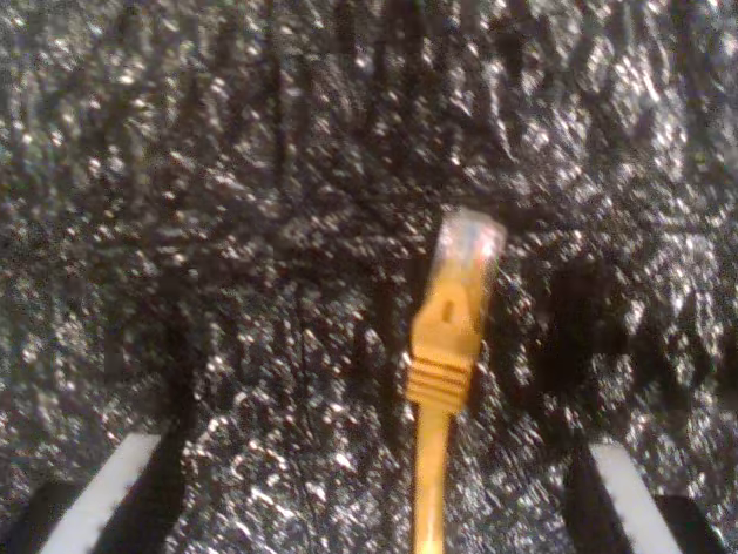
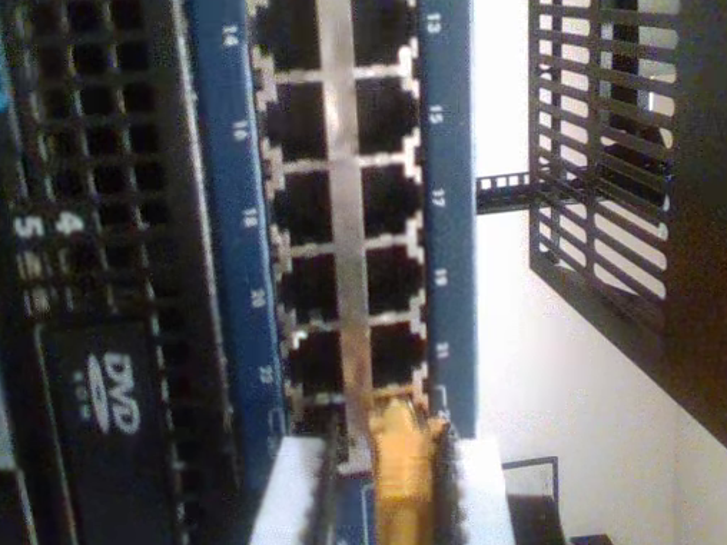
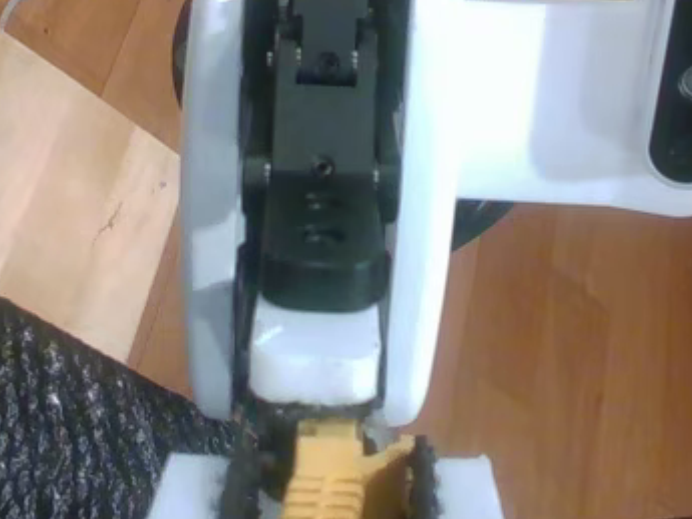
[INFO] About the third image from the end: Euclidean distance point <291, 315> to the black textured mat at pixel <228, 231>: 2 cm.
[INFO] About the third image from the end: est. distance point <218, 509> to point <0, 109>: 9 cm.
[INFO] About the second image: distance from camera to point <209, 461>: 14 cm.
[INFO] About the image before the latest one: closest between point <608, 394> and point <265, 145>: Point <265, 145>.
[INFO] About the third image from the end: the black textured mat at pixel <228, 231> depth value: 14 cm.
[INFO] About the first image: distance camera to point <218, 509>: 16 cm.
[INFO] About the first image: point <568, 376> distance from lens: 15 cm.
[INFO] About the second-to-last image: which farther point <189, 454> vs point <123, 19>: Point <189, 454>.
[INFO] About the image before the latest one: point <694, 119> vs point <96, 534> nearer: Point <96, 534>.
